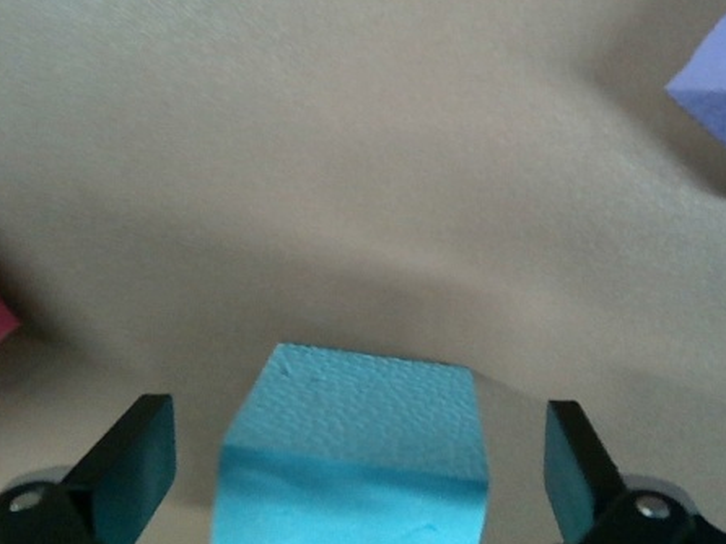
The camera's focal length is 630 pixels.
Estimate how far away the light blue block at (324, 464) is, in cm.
13.8
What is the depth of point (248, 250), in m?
0.188
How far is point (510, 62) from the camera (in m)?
0.177
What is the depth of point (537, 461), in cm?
19.6
